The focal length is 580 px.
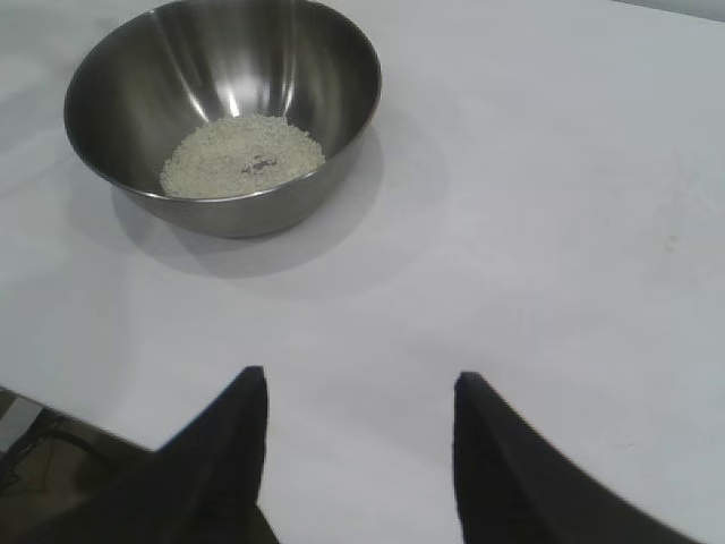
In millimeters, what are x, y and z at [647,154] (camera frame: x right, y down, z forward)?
(165, -62, 345)

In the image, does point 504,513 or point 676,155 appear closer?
point 504,513

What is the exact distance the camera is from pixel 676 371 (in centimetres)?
26.9

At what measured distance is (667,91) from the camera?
375 millimetres

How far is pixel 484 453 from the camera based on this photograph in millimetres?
100

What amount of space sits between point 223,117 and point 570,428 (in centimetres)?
25.7

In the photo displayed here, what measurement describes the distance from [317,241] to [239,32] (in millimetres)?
136

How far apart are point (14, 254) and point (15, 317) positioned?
4.0 cm

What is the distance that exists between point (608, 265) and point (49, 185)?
314mm

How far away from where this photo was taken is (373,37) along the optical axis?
16.21 inches

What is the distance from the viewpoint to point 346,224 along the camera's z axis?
319 millimetres

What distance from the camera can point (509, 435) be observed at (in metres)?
0.095

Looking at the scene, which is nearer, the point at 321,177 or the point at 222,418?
the point at 222,418

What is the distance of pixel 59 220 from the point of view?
0.324 metres

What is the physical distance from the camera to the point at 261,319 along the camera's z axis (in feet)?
0.942

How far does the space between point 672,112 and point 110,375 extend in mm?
353

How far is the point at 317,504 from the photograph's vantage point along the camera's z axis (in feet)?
0.784

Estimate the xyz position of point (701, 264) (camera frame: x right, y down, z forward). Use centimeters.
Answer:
(17.2, 0.3, 30.1)

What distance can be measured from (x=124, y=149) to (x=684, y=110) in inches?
13.10

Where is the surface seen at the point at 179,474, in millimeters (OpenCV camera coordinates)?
(-25, 29, 79)

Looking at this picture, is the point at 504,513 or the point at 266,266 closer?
the point at 504,513
